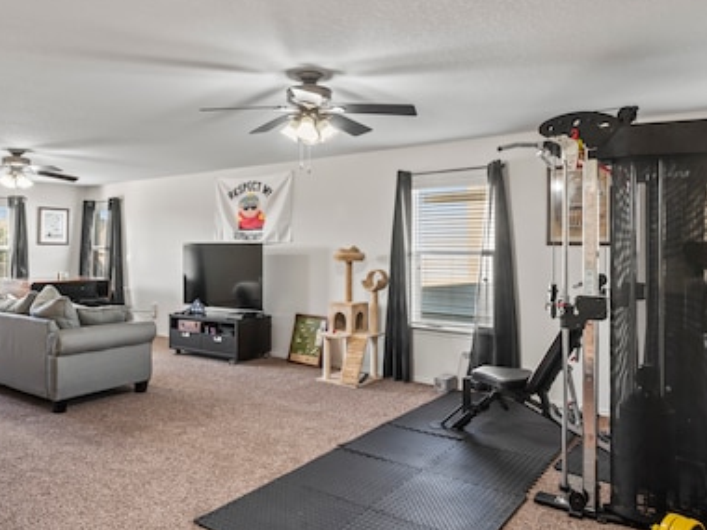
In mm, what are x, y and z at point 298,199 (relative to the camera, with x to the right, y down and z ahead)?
(-652, -769, 6622)

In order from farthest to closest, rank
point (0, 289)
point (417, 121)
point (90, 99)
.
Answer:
point (0, 289) > point (417, 121) > point (90, 99)

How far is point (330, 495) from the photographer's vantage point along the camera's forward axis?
3.11 metres

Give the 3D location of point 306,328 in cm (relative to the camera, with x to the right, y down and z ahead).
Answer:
(-56, 73, 659)

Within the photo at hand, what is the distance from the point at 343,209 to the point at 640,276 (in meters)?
3.80

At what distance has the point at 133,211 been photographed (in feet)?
28.1

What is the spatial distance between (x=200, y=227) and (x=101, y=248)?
2330 mm

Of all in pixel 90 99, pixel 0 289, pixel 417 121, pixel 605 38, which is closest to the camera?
pixel 605 38

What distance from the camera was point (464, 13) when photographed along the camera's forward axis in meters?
2.54

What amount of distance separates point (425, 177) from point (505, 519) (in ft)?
11.6

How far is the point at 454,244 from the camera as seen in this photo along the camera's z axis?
5584 millimetres

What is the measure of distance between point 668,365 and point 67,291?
25.2 feet

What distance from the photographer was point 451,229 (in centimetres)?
561

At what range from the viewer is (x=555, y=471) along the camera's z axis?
3570 millimetres

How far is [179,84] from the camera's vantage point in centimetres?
354

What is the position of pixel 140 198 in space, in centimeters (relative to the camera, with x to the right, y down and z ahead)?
(-323, -102, 845)

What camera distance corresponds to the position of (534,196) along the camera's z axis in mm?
5096

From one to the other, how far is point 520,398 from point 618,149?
1.85 metres

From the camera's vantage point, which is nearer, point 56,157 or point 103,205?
point 56,157

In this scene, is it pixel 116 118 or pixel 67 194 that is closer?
pixel 116 118

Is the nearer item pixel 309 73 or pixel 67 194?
pixel 309 73

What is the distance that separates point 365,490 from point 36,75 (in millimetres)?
3126

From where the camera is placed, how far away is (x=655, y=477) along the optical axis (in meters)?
2.86
